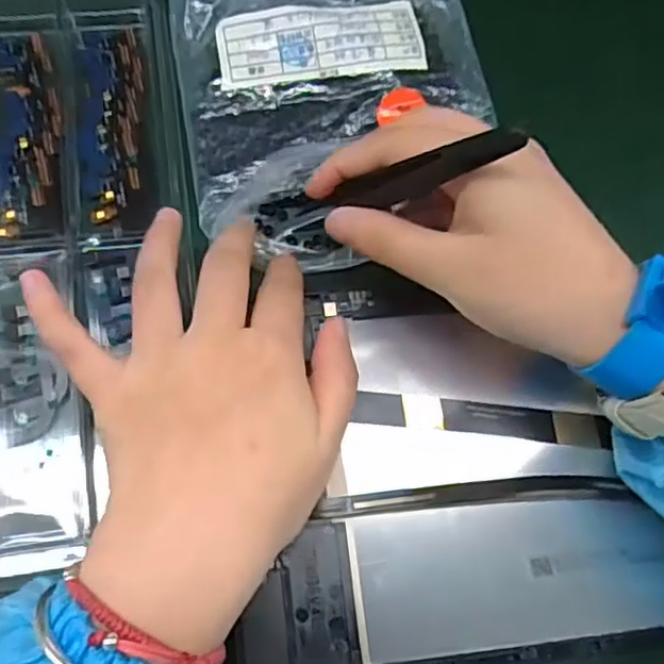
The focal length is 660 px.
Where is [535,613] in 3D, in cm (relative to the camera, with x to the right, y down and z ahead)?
(7.6, 10.5, 24.5)

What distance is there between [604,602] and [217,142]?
0.25 meters

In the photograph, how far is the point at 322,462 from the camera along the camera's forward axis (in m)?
0.22

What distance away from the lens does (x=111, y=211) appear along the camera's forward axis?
0.29 m

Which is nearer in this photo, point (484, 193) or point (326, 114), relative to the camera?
point (484, 193)

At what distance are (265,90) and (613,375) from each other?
7.81 inches

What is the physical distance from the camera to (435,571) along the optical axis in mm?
247

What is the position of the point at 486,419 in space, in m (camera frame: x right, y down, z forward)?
(0.062, 0.036, 0.268)

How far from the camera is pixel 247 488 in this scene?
198 millimetres

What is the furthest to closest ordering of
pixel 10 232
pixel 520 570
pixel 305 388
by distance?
pixel 10 232
pixel 520 570
pixel 305 388

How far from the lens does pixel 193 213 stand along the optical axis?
29.4 centimetres

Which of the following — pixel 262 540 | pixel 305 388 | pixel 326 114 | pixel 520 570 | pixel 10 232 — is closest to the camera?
pixel 262 540

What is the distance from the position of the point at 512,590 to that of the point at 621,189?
65.3 cm

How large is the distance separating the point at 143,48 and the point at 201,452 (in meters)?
0.22

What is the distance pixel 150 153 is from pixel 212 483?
173mm

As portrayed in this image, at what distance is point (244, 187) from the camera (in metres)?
0.30

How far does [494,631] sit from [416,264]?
0.452 ft

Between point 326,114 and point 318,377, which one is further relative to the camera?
point 326,114

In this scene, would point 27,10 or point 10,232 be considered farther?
point 27,10

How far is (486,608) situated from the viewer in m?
0.24

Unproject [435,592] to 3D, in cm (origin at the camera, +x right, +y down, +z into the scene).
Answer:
(3.9, 9.8, 24.5)

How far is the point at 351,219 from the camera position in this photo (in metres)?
0.24

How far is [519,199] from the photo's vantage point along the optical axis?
0.703 ft
